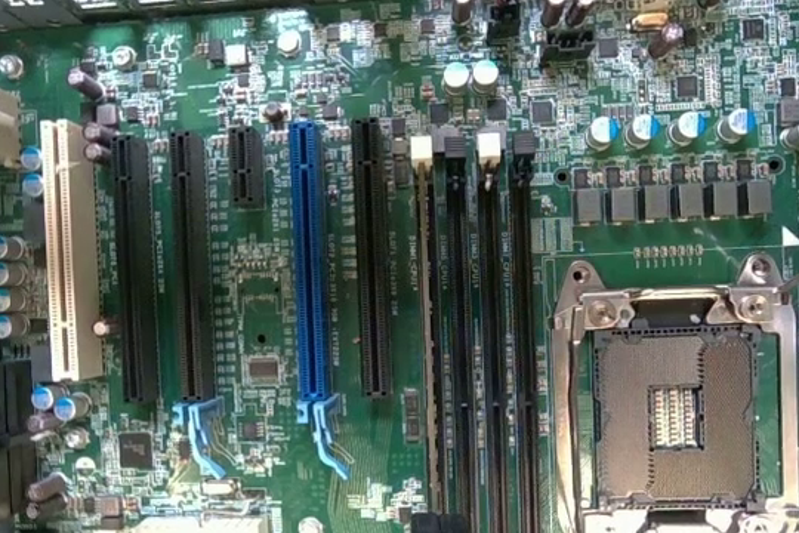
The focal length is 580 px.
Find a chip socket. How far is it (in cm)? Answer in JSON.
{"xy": [675, 390], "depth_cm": 18.7}
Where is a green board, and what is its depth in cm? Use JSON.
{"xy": [379, 68], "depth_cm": 19.4}
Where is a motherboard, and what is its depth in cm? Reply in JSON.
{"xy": [454, 245], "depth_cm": 19.0}
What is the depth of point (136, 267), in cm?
19.6
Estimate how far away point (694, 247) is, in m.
0.186
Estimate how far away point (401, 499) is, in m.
0.197
